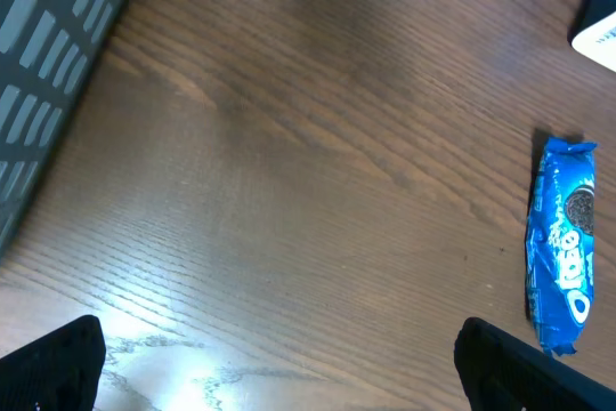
- Which way should I jog the tool to line it up with the blue Oreo pack seen at (560, 232), left or right?
[1] right [2] left
- 1
- Please report the distance between the lens and the blue Oreo pack seen at (560, 232).
[1] 59 cm [2] 33 cm
- 2
